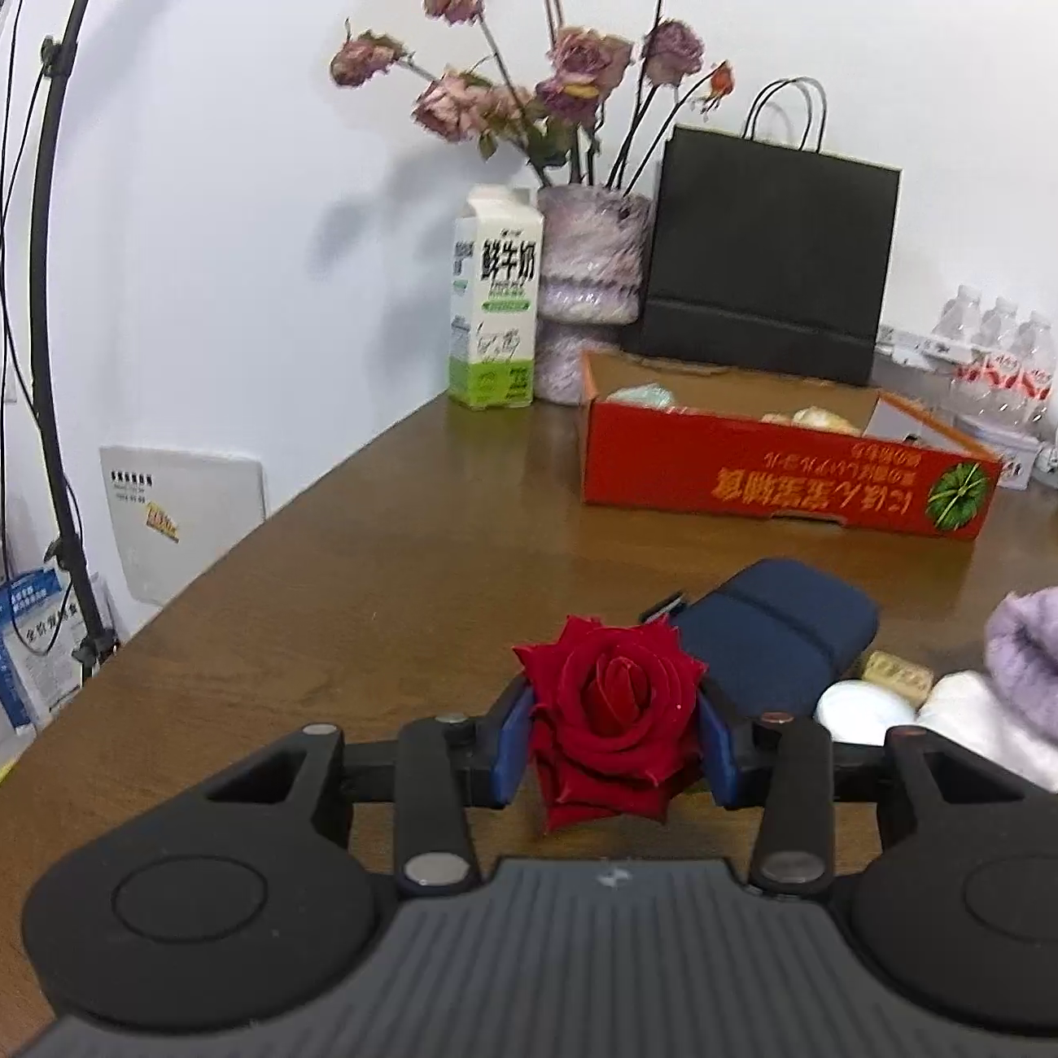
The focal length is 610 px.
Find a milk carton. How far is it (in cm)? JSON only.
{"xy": [494, 298], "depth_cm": 55.6}
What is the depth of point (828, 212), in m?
0.537
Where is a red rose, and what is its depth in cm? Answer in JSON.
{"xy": [616, 717], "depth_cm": 13.1}
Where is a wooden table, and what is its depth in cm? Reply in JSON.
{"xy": [360, 570], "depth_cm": 29.3}
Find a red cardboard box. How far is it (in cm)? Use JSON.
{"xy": [783, 481], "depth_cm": 39.7}
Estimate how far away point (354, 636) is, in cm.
24.5
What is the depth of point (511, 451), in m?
0.486
